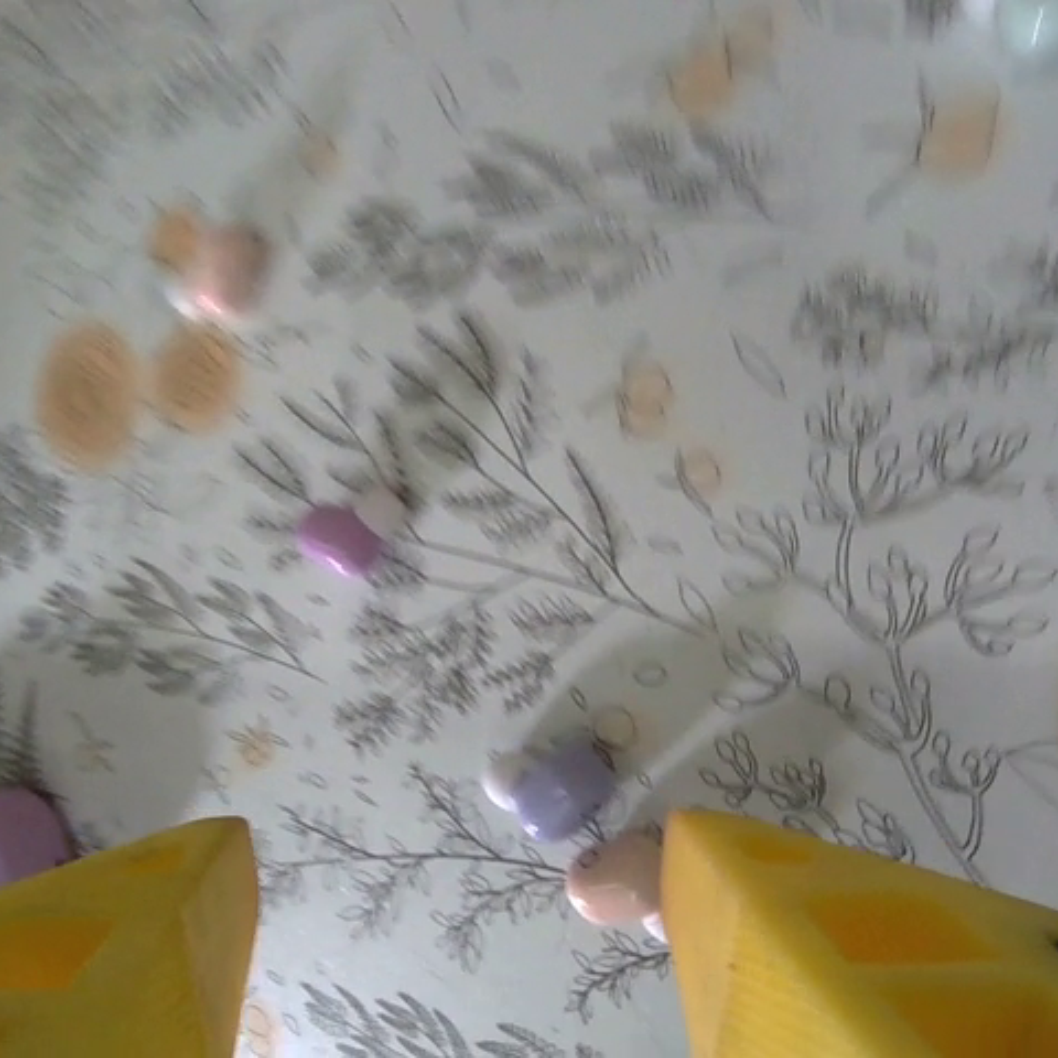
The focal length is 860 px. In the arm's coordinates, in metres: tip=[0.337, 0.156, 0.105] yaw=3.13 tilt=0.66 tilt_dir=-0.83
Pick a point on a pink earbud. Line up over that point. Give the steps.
Pink earbud: pixel (336, 541)
Going straight down, the gripper lands at: (666, 711)
Gap right in the image ≈ -0.068 m
Gap up in the image ≈ 0.035 m
Image right, in the arm's axes = (cos(yaw), sin(yaw)) = (cos(3.13), sin(3.13)) = (-1.000, 0.012)
Image up, in the arm's axes = (-sin(yaw), cos(yaw)) = (-0.012, -1.000)
Move = gap right · image right + gap up · image up = -0.068 · (-1.000, 0.012) + 0.035 · (-0.012, -1.000) = (0.068, -0.036) m
New position = tip + move = (0.337, 0.156) + (0.068, -0.036) = (0.405, 0.120) m
Distance to move = √(0.068² + (-0.036)²) = 0.077 m
Already lined up (within 0.02 m)? 0.077 ≥ 0.02, so no
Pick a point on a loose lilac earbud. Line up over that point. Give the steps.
Loose lilac earbud: pixel (565, 785)
Going straight down, the gripper lands at: (666, 711)
Gap right in the image ≈ -0.017 m
Gap up in the image ≈ -0.014 m
Image right, in the arm's axes = (cos(yaw), sin(yaw)) = (cos(3.13), sin(3.13)) = (-1.000, 0.012)
Image up, in the arm's axes = (-sin(yaw), cos(yaw)) = (-0.012, -1.000)
Move = gap right · image right + gap up · image up = -0.017 · (-1.000, 0.012) + (-0.014) · (-0.012, -1.000) = (0.017, 0.014) m
New position = tip + move = (0.337, 0.156) + (0.017, 0.014) = (0.354, 0.170) m
Distance to move = √(0.017² + 0.014²) = 0.022 m
Already lined up (within 0.02 m)? 0.022 ≥ 0.02, so no
